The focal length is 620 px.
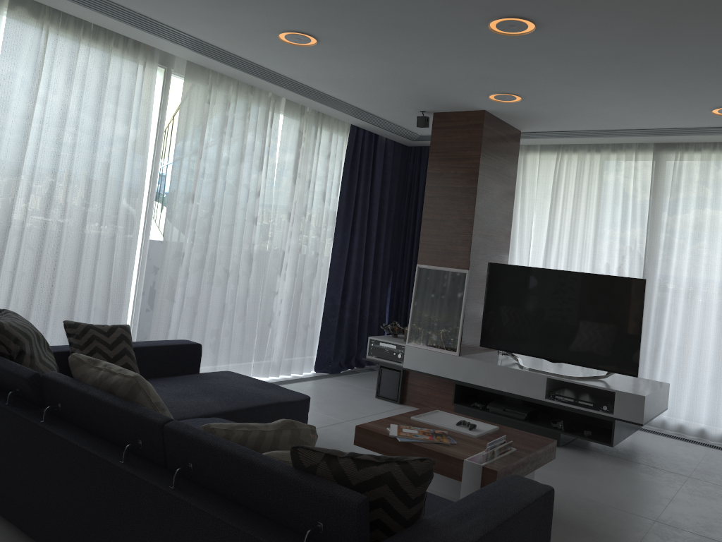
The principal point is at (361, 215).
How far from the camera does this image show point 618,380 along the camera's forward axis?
474 cm

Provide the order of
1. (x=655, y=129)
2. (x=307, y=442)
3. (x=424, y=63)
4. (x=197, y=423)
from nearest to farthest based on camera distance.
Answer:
(x=307, y=442) < (x=197, y=423) < (x=424, y=63) < (x=655, y=129)

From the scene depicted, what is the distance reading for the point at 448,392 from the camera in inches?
201

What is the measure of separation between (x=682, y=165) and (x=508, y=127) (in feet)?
5.30

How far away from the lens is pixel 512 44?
12.0ft

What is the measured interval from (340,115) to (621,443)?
374cm

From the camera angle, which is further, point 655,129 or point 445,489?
point 655,129

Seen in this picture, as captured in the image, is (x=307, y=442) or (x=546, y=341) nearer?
(x=307, y=442)

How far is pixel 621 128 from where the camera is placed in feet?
17.5

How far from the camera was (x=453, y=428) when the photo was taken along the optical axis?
3.43m

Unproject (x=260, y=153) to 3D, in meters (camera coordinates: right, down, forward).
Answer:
(-0.88, -0.54, 5.45)

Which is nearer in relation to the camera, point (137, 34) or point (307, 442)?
point (307, 442)

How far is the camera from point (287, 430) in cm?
211

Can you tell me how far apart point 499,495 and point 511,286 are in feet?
10.3

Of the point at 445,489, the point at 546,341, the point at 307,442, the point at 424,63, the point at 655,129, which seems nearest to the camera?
the point at 307,442

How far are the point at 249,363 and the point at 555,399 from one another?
2.60m

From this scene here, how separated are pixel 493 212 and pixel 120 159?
10.1 ft

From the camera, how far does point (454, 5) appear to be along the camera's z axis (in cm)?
319

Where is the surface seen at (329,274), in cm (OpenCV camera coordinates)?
(-32, 60, 633)

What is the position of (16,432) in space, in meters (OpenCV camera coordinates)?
(-1.38, 0.87, 2.50)

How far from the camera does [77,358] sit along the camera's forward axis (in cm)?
254

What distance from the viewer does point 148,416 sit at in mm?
2148

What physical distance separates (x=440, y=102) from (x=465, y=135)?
377 millimetres
